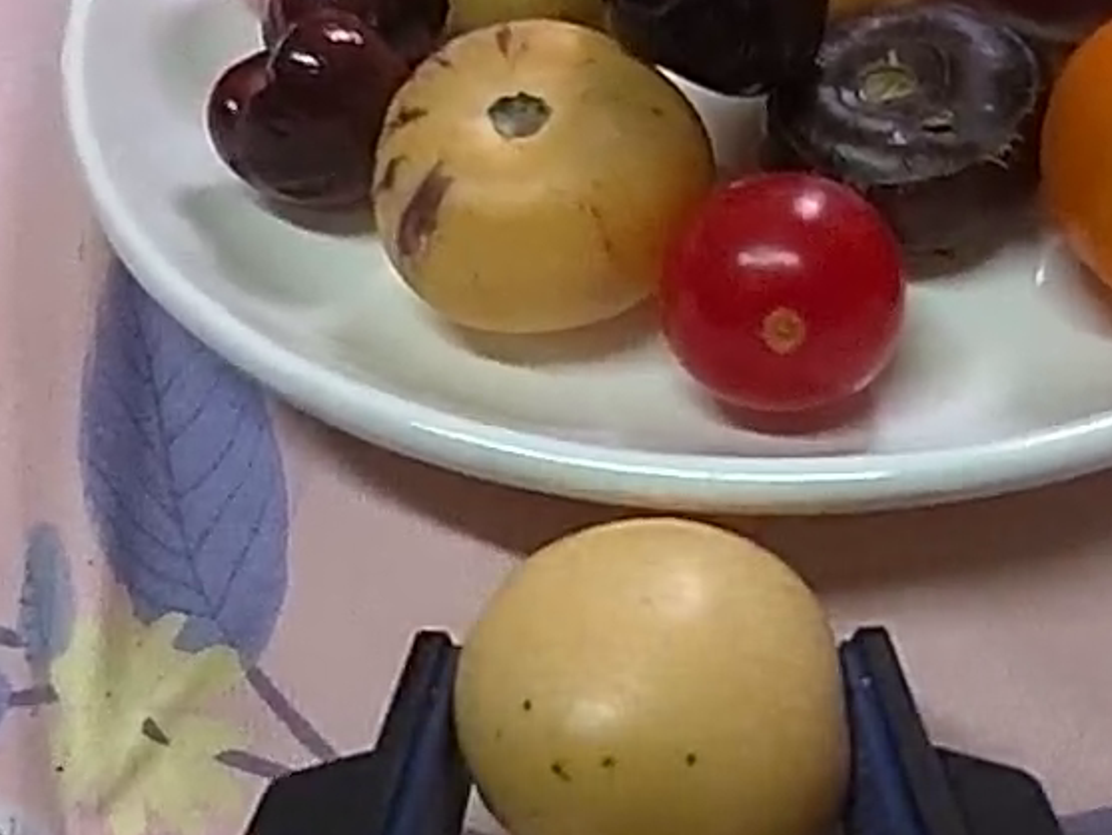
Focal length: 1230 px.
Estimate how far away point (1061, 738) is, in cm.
14.0
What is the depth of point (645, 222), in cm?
15.4
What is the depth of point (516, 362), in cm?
17.0
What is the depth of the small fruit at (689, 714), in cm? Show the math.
Real span ≈ 3.3 cm
Opposite edges: (458, 740), (843, 697)
Apparent span = √((843 - 458)² + (740 - 697)²) = 387 px
Distance = focal length × real span / apparent span = 1230 × 3.3 / 387 = 10.5 cm
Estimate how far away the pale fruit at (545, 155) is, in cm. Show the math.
Real span ≈ 4.3 cm
Opposite edges: (453, 323), (608, 41)
Apparent span = √((608 - 453)² + (323 - 41)²) = 322 px
Distance = focal length × real span / apparent span = 1230 × 4.3 / 322 = 16.4 cm
